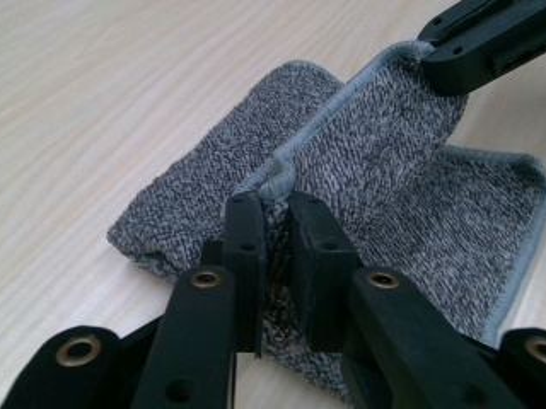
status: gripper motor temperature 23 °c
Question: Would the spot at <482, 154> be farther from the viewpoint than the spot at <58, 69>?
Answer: no

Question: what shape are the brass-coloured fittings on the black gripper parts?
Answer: round, like rings

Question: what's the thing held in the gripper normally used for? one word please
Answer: cleaning

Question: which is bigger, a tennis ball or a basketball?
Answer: a basketball

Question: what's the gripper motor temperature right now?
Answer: 23 °c

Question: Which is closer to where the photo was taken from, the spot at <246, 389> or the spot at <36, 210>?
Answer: The spot at <246, 389> is closer to the camera.

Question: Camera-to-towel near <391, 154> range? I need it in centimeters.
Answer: Around 11.6 cm.

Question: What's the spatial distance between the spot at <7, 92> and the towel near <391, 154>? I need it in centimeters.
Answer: Around 24.6 cm.

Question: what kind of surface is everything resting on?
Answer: a light wood-grain surface

